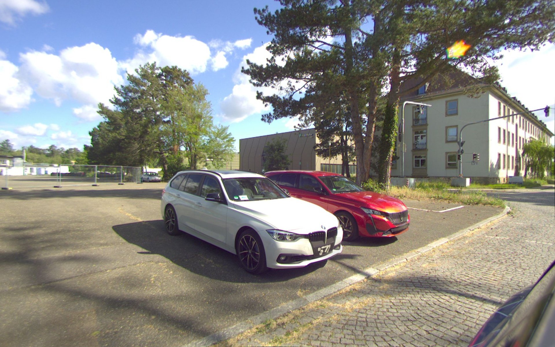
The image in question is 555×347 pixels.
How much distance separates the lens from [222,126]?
42270 mm

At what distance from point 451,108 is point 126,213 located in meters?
42.9

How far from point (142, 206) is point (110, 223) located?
3.16 metres

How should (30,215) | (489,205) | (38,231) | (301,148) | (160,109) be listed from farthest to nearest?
1. (301,148)
2. (160,109)
3. (489,205)
4. (30,215)
5. (38,231)

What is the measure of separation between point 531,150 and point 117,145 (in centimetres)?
6471

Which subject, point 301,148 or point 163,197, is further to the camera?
point 301,148

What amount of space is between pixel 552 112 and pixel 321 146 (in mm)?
25827

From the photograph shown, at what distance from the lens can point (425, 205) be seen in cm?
1250

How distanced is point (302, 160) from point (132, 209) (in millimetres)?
51852

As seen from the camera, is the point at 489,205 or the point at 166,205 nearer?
the point at 166,205

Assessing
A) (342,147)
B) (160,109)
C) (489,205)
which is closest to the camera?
(489,205)

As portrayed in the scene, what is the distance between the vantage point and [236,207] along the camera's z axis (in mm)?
4765

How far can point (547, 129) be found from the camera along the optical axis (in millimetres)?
66873

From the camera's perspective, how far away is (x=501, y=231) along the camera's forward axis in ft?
24.9

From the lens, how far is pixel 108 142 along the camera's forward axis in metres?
40.8

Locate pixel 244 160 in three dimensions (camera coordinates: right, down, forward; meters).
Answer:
(-7.89, -2.51, 76.19)

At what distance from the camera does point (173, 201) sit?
624 cm

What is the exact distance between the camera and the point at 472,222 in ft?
29.2

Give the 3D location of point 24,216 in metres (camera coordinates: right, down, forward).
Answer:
(-6.83, 1.22, 7.86)

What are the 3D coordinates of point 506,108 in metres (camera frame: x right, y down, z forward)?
(33.43, -8.53, 41.30)

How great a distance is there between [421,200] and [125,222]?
1294 centimetres

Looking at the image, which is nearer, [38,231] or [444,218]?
[38,231]

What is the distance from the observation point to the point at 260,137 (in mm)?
70861
